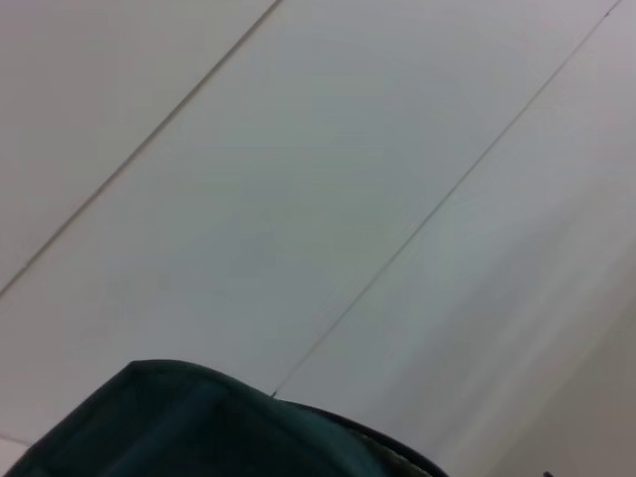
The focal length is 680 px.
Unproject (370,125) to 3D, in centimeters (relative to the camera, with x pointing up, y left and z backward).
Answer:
(10.3, -4.7, -61.8)

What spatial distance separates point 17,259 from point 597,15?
2.164 ft

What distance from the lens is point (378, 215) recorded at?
0.708 metres

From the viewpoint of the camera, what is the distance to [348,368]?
849 mm

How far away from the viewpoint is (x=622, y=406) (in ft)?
5.233

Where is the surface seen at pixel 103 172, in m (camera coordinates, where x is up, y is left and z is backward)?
(0.045, 0.144, -0.456)

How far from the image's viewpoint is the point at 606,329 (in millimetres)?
1605

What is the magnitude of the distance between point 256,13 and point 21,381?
320 mm

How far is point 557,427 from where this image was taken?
63.66 inches

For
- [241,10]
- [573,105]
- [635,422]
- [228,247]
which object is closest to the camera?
[241,10]

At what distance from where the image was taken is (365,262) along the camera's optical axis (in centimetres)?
74.1

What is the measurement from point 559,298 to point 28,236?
1.030m

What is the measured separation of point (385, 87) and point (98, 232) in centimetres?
27.9

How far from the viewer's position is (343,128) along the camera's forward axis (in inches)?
23.44

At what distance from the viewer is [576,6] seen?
734mm

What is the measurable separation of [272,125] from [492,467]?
1311 millimetres

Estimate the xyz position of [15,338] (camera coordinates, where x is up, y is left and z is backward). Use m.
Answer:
(-0.071, 0.216, -0.482)

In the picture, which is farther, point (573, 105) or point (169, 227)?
point (573, 105)

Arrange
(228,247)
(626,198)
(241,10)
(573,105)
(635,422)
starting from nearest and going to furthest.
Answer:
(241,10) < (228,247) < (573,105) < (626,198) < (635,422)

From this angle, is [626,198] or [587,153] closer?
[587,153]

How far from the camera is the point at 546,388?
1.535m

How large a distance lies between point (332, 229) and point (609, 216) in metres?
0.709

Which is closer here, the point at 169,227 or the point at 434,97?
the point at 169,227
